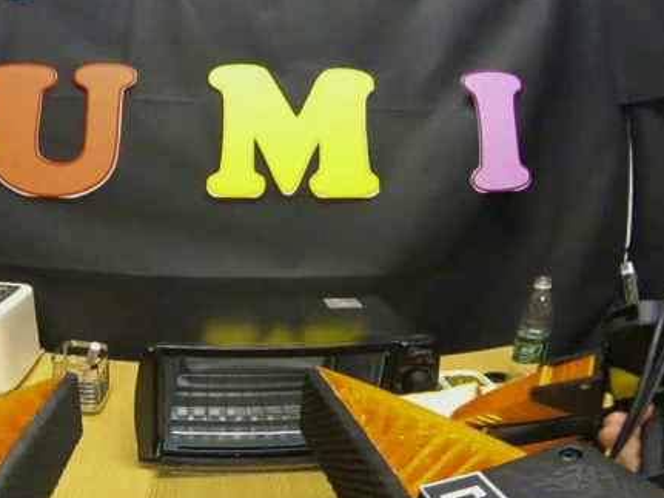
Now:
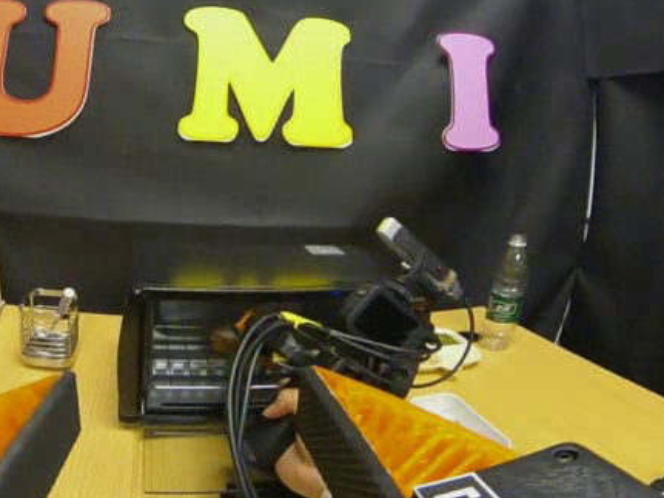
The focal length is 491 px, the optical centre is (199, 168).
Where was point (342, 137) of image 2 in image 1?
[369, 187]
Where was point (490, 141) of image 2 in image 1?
[521, 180]
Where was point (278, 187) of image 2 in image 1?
[306, 239]
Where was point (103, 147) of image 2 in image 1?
[136, 205]
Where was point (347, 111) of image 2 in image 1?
[373, 161]
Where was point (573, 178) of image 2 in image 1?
[608, 209]
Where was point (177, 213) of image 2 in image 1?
[209, 267]
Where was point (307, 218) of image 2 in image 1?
[336, 268]
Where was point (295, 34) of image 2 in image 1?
[318, 86]
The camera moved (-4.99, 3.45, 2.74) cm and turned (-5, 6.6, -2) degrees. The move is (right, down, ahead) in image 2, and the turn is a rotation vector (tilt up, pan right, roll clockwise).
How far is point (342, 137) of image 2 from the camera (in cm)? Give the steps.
Same point in image 1: (369, 187)
Lens distortion: too large to triangulate
Estimated depth ≈ 90.4 cm
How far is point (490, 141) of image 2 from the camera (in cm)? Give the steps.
Same point in image 1: (521, 180)
Lens distortion: too large to triangulate
Estimated depth ≈ 90.4 cm
